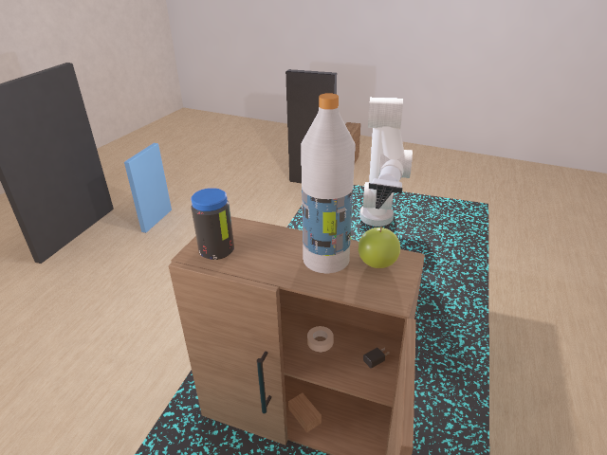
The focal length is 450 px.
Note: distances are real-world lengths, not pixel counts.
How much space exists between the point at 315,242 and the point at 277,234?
0.520 ft

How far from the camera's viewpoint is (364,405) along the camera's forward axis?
112.2 centimetres

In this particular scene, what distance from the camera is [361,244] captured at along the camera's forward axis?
0.81 metres

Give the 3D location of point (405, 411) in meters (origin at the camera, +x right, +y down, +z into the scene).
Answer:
(0.132, 0.239, 0.587)

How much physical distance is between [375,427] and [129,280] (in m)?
1.82

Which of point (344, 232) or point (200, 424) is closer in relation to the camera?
point (344, 232)

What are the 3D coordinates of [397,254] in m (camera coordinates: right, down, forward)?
(0.169, 0.048, 0.811)

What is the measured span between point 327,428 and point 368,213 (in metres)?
0.94

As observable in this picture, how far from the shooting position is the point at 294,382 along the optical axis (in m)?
1.18

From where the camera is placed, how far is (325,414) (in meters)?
1.10

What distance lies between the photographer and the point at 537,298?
7.623ft

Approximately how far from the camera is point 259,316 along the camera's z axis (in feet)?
2.75

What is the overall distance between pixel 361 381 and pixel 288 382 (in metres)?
0.33

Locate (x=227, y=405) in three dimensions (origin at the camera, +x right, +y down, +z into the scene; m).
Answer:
(-0.175, 0.408, 1.041)

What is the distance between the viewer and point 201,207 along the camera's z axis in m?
0.80

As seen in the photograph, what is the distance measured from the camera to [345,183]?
738mm

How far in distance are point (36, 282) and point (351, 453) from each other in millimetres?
2166

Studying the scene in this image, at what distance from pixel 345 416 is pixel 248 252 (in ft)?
1.66

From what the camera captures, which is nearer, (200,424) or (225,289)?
(225,289)

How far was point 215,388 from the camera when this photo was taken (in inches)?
40.15
